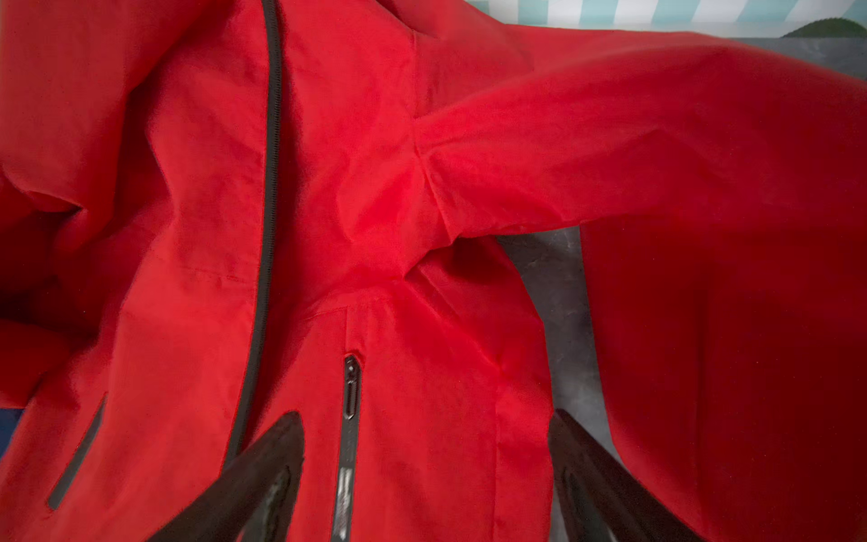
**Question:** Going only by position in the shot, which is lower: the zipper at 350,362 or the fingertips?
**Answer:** the fingertips

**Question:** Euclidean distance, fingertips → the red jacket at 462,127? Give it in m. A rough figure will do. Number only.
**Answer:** 0.12

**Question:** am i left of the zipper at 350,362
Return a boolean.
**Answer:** false

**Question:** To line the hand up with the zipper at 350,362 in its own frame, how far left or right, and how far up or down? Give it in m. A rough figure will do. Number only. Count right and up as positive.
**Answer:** [-0.05, -0.06]

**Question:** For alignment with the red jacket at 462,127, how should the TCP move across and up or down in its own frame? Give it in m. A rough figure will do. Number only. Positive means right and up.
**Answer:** [0.02, 0.08]

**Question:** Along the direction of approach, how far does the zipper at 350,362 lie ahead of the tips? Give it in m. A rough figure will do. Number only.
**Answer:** 0.10

